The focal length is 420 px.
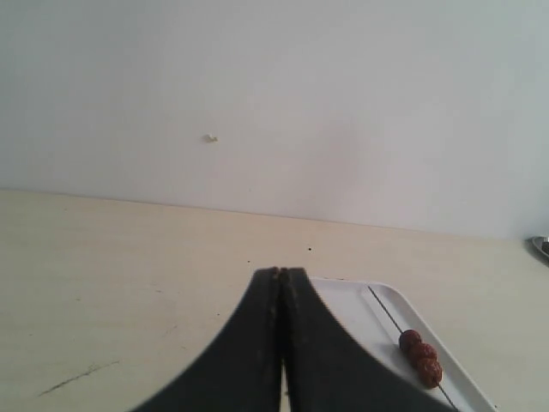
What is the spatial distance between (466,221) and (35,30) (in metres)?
0.87

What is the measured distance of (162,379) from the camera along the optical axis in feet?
1.23

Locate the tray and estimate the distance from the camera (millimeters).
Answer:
(360, 309), 548 millimeters

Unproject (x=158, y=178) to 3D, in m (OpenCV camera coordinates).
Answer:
(-0.187, -0.014, 0.690)

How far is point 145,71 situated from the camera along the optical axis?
612 mm

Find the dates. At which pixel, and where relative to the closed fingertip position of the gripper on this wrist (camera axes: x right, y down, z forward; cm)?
[420, 357], offset (15.5, 14.8, 33.1)

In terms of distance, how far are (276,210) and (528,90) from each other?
0.53 m

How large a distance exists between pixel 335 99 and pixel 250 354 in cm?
67.0

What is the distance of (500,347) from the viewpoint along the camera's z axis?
550mm

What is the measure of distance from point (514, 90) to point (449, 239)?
0.31m

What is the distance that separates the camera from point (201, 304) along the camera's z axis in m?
0.48

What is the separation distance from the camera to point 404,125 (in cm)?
77.0

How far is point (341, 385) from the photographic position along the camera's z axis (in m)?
0.06

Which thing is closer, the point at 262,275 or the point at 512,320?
the point at 262,275

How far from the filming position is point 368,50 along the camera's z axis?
0.69m

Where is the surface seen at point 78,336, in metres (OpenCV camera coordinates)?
(-0.182, 0.139, 0.399)

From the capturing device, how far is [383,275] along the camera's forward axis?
65.6 centimetres

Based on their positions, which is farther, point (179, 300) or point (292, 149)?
point (292, 149)

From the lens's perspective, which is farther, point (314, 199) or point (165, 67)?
point (314, 199)
